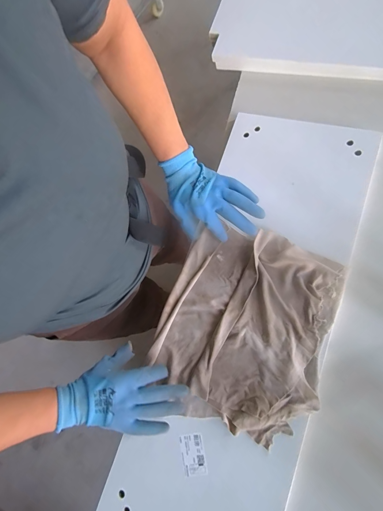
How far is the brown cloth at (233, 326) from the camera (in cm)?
48.0
